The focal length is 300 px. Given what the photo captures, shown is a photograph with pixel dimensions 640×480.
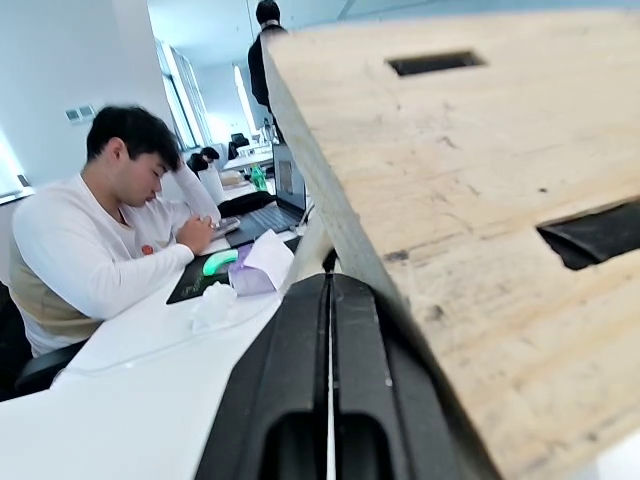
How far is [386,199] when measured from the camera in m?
0.075

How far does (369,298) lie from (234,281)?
0.549m

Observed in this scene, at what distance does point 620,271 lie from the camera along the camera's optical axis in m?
0.070

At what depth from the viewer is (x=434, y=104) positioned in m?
0.093

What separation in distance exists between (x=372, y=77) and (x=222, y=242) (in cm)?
85.7

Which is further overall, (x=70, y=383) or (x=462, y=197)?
(x=70, y=383)

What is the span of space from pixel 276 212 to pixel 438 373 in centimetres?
98.9

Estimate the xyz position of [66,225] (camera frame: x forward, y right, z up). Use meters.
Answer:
(0.652, -0.560, 0.079)

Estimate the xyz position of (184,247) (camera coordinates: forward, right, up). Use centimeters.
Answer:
(81.4, -38.2, 3.9)

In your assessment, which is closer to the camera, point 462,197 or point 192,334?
point 462,197

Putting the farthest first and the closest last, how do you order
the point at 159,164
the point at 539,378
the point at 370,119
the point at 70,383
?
1. the point at 159,164
2. the point at 70,383
3. the point at 370,119
4. the point at 539,378

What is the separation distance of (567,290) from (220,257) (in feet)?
2.442

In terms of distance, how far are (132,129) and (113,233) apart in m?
0.269

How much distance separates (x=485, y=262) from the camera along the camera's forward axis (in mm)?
72

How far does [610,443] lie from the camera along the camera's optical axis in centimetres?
5.6

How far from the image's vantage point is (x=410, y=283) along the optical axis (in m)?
0.064

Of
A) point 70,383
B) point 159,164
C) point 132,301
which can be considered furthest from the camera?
point 159,164

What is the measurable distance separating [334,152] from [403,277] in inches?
1.62

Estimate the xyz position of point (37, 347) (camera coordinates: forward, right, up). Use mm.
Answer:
(746, -718, -211)

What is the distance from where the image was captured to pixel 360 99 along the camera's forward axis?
94 mm

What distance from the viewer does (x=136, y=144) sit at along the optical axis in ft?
2.524

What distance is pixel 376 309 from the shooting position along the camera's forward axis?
70 millimetres

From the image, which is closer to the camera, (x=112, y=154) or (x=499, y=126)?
(x=499, y=126)
